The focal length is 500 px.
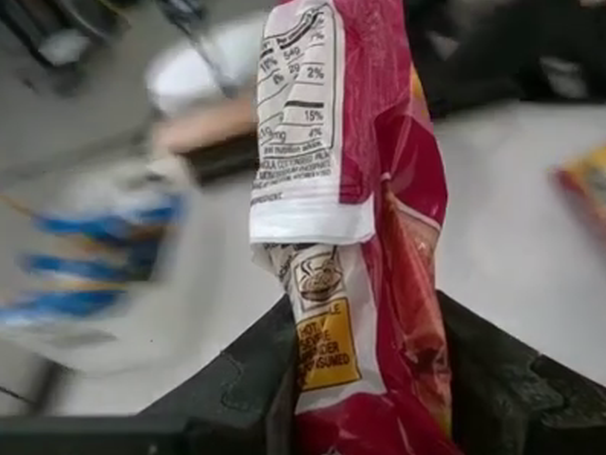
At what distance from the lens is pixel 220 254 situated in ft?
1.598

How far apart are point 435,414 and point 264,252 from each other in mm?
39

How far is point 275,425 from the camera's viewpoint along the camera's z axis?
64 millimetres

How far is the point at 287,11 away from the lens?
0.096 m

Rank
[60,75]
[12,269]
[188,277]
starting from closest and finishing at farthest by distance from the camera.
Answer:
[188,277]
[12,269]
[60,75]

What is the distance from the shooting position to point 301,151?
3.41 inches

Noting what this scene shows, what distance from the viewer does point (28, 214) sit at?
2.615 m

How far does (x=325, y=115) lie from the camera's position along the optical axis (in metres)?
0.086

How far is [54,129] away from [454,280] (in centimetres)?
339.7

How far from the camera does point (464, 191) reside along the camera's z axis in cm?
41.3

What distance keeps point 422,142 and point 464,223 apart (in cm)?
32.2

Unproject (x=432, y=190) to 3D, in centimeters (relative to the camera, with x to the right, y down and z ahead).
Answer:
(2.3, -0.7, 8.8)

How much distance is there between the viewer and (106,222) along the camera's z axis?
0.424 meters

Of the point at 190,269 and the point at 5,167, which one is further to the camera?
the point at 5,167

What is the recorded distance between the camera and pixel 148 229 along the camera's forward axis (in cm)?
42.9

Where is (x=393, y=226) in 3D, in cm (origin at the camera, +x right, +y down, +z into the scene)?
(1.6, 0.0, 8.4)

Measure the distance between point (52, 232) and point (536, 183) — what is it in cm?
40.8

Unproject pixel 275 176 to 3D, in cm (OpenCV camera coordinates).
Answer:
(-0.5, -0.9, 8.7)

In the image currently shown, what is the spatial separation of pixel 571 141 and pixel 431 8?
0.550 ft

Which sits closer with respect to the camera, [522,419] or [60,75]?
[522,419]

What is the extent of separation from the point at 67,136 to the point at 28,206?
59.0cm

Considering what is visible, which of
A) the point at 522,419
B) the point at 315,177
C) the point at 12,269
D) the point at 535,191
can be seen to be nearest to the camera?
the point at 522,419

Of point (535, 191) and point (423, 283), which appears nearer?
point (423, 283)
